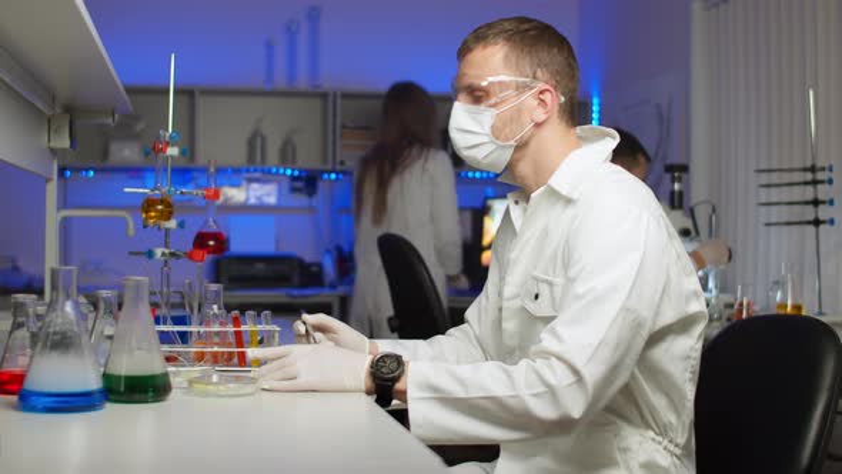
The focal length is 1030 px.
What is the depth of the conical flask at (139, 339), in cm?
132.0
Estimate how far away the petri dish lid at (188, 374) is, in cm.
156.0
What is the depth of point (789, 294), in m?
3.371
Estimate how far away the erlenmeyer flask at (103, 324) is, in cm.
150.6
